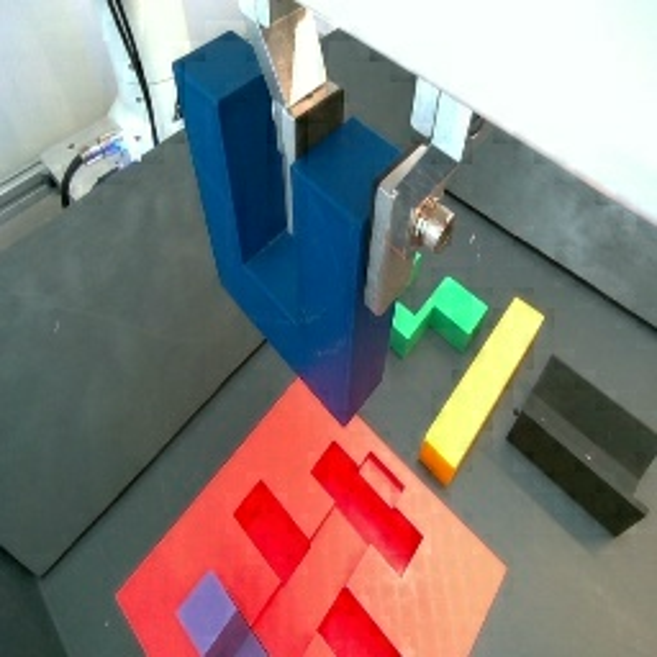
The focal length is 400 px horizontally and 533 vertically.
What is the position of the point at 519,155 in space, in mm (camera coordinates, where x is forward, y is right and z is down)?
(580, 289, -192)

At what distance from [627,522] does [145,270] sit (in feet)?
1.669

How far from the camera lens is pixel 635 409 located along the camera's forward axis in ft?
1.503

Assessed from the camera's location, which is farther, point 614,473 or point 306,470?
point 614,473

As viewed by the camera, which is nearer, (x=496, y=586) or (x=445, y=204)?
(x=496, y=586)

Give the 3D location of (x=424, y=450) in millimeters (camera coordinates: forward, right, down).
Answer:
(415, 107, 92)

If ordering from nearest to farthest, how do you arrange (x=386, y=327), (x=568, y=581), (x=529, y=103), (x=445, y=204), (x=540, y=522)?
1. (x=529, y=103)
2. (x=386, y=327)
3. (x=568, y=581)
4. (x=540, y=522)
5. (x=445, y=204)

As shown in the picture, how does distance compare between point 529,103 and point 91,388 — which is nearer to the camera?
point 529,103

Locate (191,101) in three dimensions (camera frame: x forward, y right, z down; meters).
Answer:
(0.170, -0.055, -0.074)

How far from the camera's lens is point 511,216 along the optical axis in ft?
1.928

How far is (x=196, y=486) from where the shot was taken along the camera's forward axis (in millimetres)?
422

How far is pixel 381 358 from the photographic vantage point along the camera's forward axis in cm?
19.6

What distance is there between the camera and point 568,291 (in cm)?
54.3

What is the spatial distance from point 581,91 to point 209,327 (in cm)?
43.7

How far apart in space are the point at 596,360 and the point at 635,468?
11.1 cm

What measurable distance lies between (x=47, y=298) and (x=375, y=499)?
1.126ft

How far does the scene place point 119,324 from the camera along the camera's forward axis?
41.1cm

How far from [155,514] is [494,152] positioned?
0.578 meters

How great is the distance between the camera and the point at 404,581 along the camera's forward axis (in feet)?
1.071

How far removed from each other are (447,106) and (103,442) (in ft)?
1.354

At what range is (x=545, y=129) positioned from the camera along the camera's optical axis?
0.067m

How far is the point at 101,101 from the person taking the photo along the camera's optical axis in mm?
834

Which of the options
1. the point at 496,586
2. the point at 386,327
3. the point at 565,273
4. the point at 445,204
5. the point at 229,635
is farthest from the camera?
the point at 445,204
